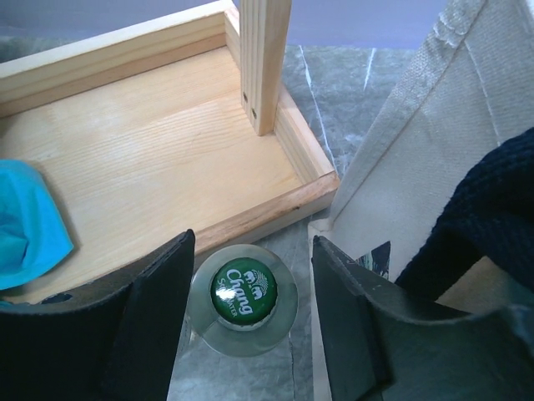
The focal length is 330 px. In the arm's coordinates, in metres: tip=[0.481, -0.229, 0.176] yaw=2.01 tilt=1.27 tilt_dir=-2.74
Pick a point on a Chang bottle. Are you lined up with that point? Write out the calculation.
Chang bottle: at (243, 289)
Where the gripper would land if lowered straight down: (241, 288)
Error right in the image ≈ -0.003 m
Error up in the image ≈ -0.024 m
Image right, in the arm's axes = (cos(yaw), sin(yaw)) = (cos(2.01), sin(2.01)) = (-0.425, 0.905)
Image up, in the arm's axes = (-sin(yaw), cos(yaw)) = (-0.905, -0.425)
Move = error right × image right + error up × image up = -0.003 × (-0.425, 0.905) + (-0.024) × (-0.905, -0.425) = (0.023, 0.007) m
New position = tip + move = (0.481, -0.229) + (0.023, 0.007) = (0.504, -0.222) m
Length of the move = √(0.023² + 0.007²) = 0.024 m
Lined up (within 0.02 m)? 0.024 ≥ 0.02, so no
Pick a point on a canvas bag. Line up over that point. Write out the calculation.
Canvas bag: at (435, 108)
Where the gripper would land if lowered straight down: (241, 288)
Error right in the image ≈ 0.060 m
Error up in the image ≈ 0.033 m
Image right, in the arm's axes = (cos(yaw), sin(yaw)) = (cos(2.01), sin(2.01)) = (-0.425, 0.905)
Image up, in the arm's axes = (-sin(yaw), cos(yaw)) = (-0.905, -0.425)
Move = error right × image right + error up × image up = 0.060 × (-0.425, 0.905) + 0.033 × (-0.905, -0.425) = (-0.055, 0.040) m
New position = tip + move = (0.481, -0.229) + (-0.055, 0.040) = (0.426, -0.189) m
Length of the move = √((-0.055)² + 0.040²) = 0.068 m
Lined up to begin with (within 0.02 m)? 0.068 ≥ 0.02, so no
